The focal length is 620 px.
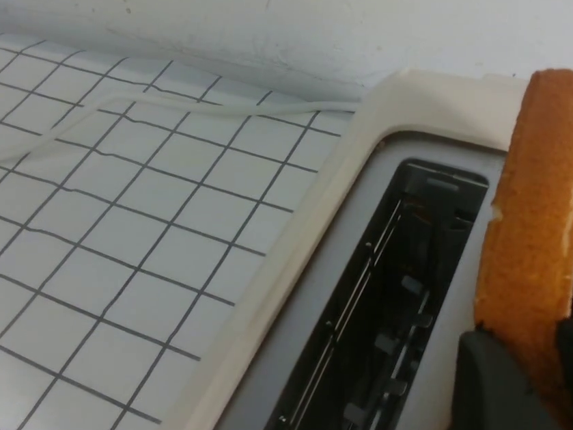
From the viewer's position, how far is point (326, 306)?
0.629 feet

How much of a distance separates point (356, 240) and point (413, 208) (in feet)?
0.11

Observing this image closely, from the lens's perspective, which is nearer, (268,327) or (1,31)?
(268,327)

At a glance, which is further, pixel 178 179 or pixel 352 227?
pixel 178 179

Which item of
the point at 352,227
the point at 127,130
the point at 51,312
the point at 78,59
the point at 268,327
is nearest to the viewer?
the point at 268,327

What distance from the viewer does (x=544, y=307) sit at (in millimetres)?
118

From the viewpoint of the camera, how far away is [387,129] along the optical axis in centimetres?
23.8

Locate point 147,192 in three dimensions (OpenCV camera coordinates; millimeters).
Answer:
(-104, -17, 461)

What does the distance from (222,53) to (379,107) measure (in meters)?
0.30

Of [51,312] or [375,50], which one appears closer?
[51,312]

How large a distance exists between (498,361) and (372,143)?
0.477 ft

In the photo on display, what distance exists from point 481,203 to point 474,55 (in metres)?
0.25

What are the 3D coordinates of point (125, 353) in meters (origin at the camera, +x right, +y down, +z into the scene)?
(-0.097, 0.083, 0.371)

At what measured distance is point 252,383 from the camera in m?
0.18

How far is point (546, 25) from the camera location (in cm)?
39.7

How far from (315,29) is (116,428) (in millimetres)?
310

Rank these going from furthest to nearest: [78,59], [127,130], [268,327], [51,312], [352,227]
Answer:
[78,59] > [127,130] > [51,312] > [352,227] > [268,327]

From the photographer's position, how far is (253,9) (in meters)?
0.48

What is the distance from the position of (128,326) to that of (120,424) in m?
0.06

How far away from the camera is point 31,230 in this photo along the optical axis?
44.0 centimetres

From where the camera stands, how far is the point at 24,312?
0.40 meters

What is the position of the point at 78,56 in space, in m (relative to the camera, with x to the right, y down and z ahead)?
(-0.192, -0.146, 0.574)

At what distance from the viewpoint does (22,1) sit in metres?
0.57
